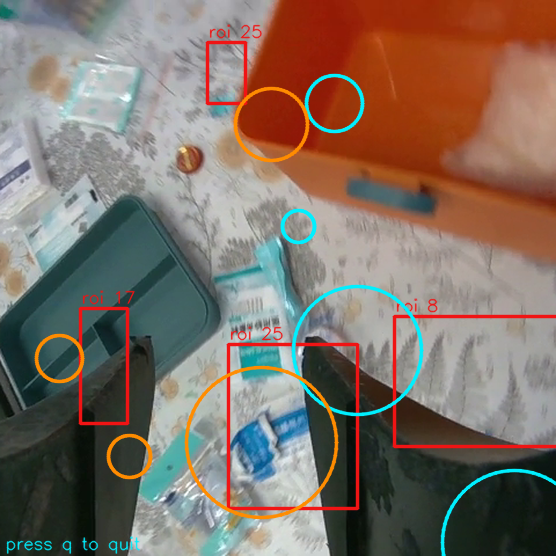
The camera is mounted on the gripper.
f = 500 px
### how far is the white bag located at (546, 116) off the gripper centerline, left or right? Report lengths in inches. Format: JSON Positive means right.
{"right_in": 7.9}

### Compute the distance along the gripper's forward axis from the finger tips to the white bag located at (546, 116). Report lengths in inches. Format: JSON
{"estimate_in": 8.0}

